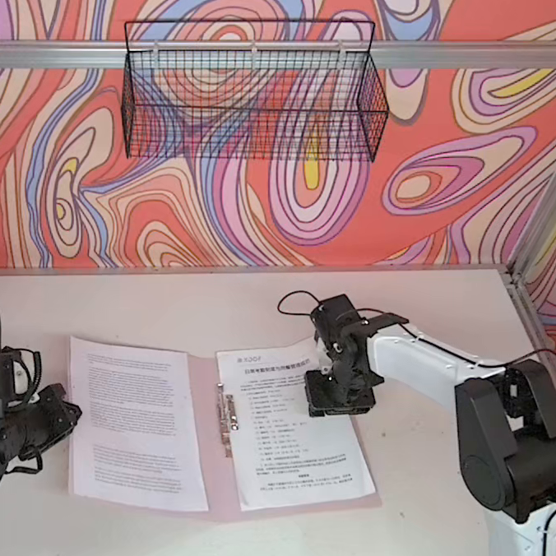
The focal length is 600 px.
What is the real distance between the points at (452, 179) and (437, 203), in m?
0.058
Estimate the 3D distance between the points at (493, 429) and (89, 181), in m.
0.829
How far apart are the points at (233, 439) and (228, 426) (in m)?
0.024
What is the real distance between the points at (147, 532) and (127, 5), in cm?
78.4
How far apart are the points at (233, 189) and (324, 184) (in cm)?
17.3
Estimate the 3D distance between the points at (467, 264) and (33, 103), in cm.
92.9
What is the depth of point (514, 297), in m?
1.234
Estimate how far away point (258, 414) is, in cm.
101.5
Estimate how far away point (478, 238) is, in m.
1.241
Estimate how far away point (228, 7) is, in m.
0.906
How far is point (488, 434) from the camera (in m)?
0.563
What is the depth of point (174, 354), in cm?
107.7
